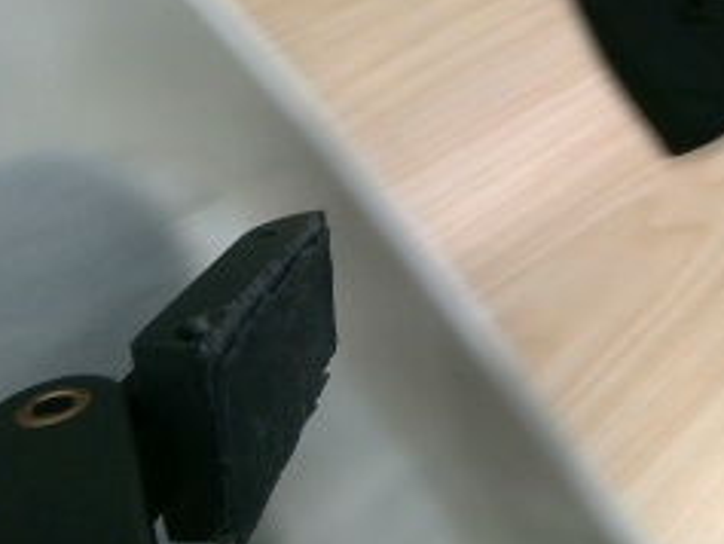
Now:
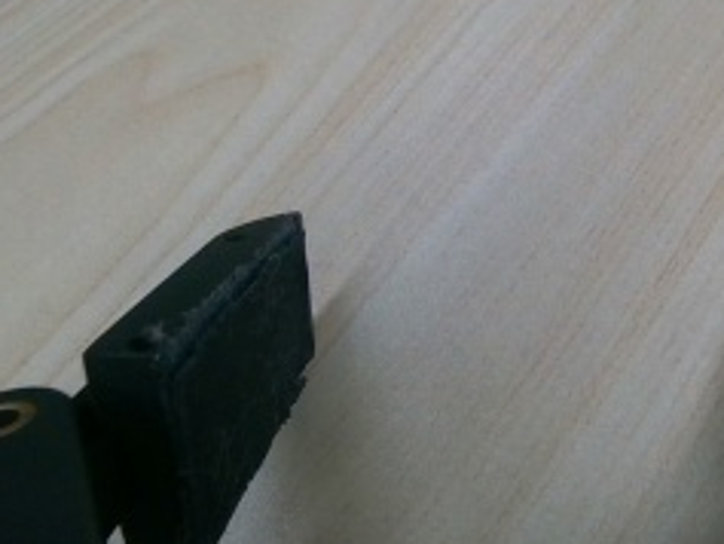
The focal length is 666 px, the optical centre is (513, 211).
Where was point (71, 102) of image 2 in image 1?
[617, 215]
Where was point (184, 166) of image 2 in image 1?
[670, 269]
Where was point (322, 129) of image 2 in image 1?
out of view
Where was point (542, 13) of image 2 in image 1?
out of view
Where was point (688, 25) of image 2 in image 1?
out of view
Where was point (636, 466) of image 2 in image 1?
out of view
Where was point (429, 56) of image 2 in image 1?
out of view
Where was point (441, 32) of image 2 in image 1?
out of view
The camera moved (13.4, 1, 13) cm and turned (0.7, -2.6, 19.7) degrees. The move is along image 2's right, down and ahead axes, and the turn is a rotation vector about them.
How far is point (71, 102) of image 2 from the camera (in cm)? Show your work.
In image 1: (617, 215)
Lens distortion: small
With the camera's turn undone = (617, 215) rotated by (-0.7, 2.6, -19.7) degrees = (644, 182)
Parallax in x = 644 - 71 = 573 px
Pixels from centre = 644 - 513 = 131 px
Depth = (focal length * move right - pixels from centre * move ahead) / parallax = (666 * 13.4 - 131 * 13) / 573 = (8924.4 - 1703) / 573 = 7221.4 / 573 = 12.6 cm
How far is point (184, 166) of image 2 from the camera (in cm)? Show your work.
In image 1: (670, 269)
Lens distortion: small
With the camera's turn undone = (670, 269) rotated by (-0.7, 2.6, -19.7) degrees = (714, 216)
Parallax in x = 714 - 184 = 530 px
Pixels from centre = 714 - 513 = 201 px
Depth = (focal length * move right - pixels from centre * move ahead) / parallax = (666 * 13.4 - 201 * 13) / 530 = (8924.4 - 2613) / 530 = 6311.4 / 530 = 11.9 cm
